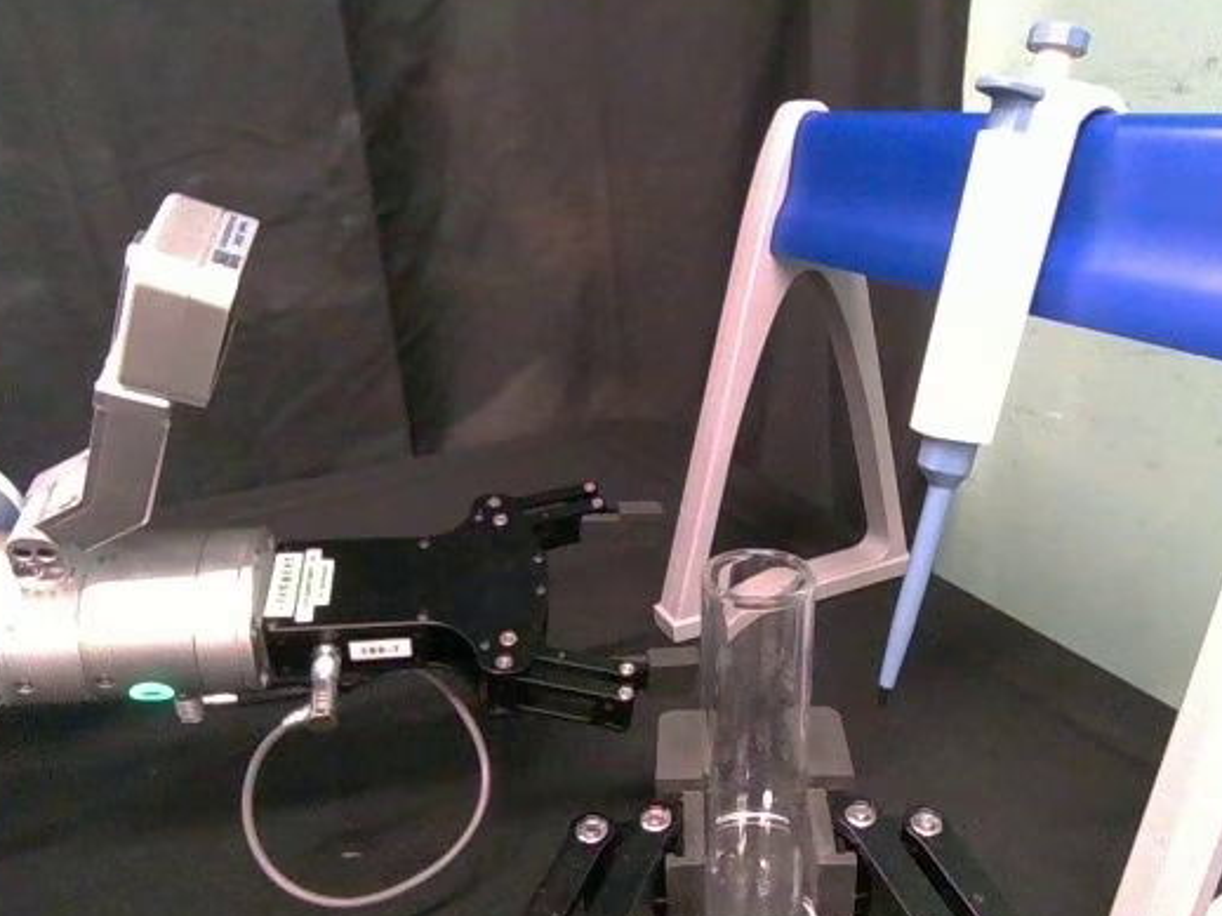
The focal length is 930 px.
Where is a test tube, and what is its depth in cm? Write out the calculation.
Pixel: (740, 898)
Opposite edges: (709, 738), (804, 738)
Apparent span = 804 − 709 = 95 px
Physical span ≈ 1.4 cm
Distance from the camera = focal length × physical span / apparent span = 930 × 1.4 / 95 = 13.7 cm
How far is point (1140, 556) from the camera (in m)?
0.787
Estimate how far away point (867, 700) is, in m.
0.466
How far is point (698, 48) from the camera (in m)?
0.754
